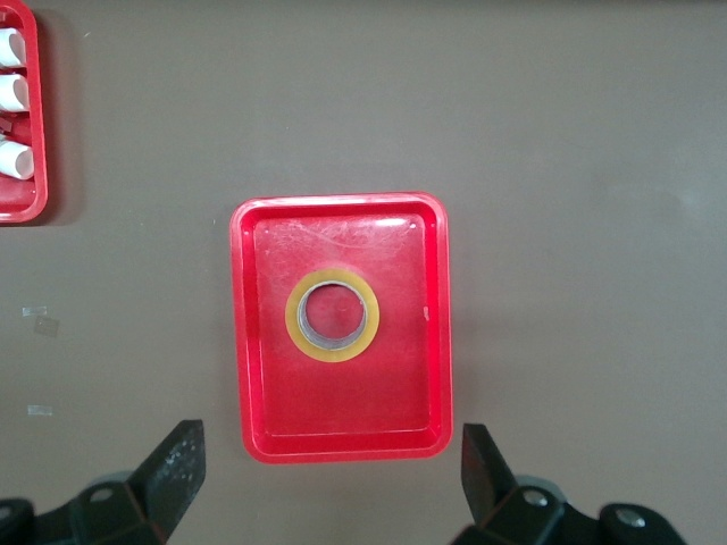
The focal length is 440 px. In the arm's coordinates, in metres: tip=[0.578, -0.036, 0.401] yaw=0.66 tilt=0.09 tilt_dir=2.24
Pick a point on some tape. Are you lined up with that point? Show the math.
Tape: pixel (333, 316)
Spot straight below the gripper: (355, 310)
Gap right in the image ~ -0.028 m
Gap up in the image ~ -0.006 m
Image right, in the arm's axes = (cos(yaw), sin(yaw)) = (cos(0.66), sin(0.66)) = (0.790, 0.613)
Image up, in the arm's axes = (-sin(yaw), cos(yaw)) = (-0.613, 0.790)
Move = gap right * image right + gap up * image up = -0.028 * (0.790, 0.613) + (-0.006) * (-0.613, 0.790) = (-0.018, -0.022) m
Target = tip + move = (0.578, -0.036) + (-0.018, -0.022) = (0.560, -0.058) m
Distance to move = sqrt((-0.018)**2 + (-0.022)**2) = 0.028 m
Lined up (within 0.02 m)? 0.028 >= 0.02, so no
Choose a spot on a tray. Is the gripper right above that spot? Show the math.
Tray: pixel (273, 397)
Spot straight below the gripper: (355, 310)
Gap right in the image ~ -0.109 m
Gap up in the image ~ -0.114 m
Image right, in the arm's axes = (cos(yaw), sin(yaw)) = (cos(0.66), sin(0.66)) = (0.790, 0.613)
Image up, in the arm's axes = (-sin(yaw), cos(yaw)) = (-0.613, 0.790)
Move = gap right * image right + gap up * image up = -0.109 * (0.790, 0.613) + (-0.114) * (-0.613, 0.790) = (-0.016, -0.157) m
Target = tip + move = (0.578, -0.036) + (-0.016, -0.157) = (0.562, -0.193) m
Distance to move = sqrt((-0.016)**2 + (-0.157)**2) = 0.158 m
Lined up (within 0.02 m)? 0.158 >= 0.02, so no
